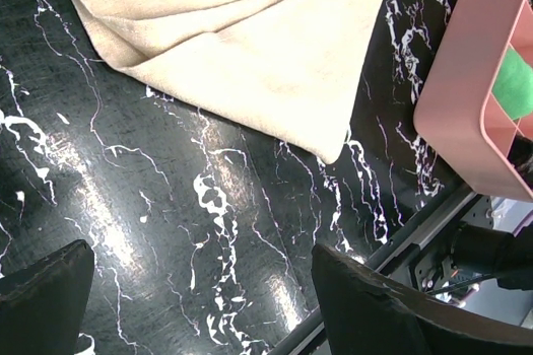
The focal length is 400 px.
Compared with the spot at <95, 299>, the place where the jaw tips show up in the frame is higher.
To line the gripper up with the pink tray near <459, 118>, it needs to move 10.6 in right.
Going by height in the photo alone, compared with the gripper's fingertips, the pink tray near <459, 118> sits higher.
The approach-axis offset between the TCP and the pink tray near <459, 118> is 10.2 in.
